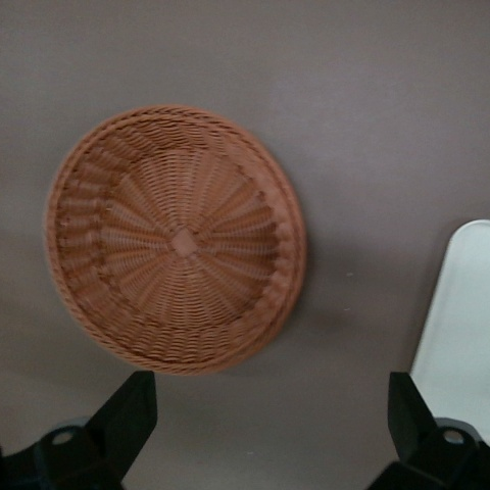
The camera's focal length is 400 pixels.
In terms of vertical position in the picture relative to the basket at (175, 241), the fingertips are further down.
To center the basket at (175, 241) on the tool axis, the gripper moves 5.5 inches to the left and 0.5 inches up.
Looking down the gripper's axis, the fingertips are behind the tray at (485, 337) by 11.2 inches.
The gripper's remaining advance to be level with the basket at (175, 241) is 12.1 inches.
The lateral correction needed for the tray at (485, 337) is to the right.
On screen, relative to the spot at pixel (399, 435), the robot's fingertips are higher.
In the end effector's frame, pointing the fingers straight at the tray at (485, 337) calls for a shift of 8.8 inches to the right and 3.8 inches down.
